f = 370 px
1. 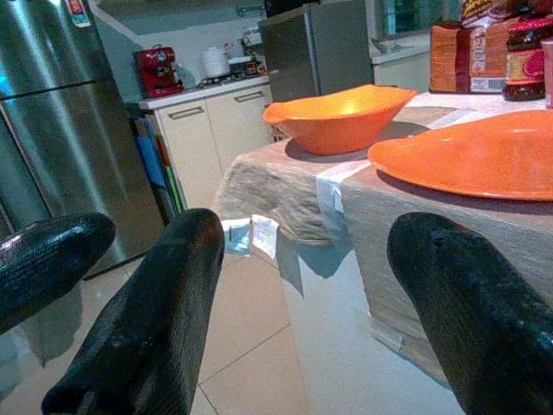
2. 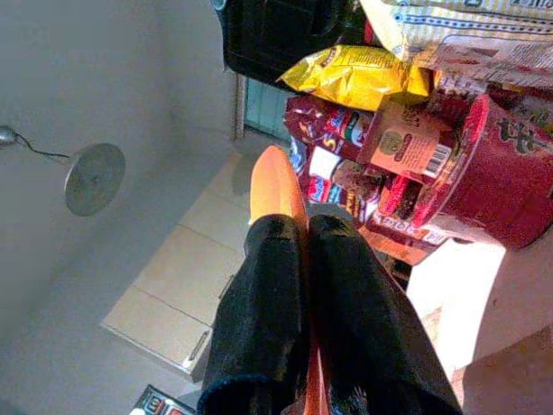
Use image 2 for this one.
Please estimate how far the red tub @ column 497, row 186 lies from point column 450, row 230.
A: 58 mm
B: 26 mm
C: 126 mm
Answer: A: 58 mm
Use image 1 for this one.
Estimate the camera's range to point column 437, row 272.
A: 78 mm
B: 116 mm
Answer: A: 78 mm
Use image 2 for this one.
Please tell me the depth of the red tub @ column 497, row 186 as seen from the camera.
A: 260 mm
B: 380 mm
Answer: A: 260 mm
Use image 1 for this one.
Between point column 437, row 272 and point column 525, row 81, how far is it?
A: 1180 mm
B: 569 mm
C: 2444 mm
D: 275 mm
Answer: B: 569 mm
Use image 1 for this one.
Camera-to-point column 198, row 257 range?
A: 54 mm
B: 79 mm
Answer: B: 79 mm
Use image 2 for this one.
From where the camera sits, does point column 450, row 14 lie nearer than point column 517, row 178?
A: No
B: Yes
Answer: B: Yes
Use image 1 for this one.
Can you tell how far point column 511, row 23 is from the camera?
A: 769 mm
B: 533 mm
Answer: B: 533 mm
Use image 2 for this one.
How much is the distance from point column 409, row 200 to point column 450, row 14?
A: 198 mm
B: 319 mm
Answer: A: 198 mm
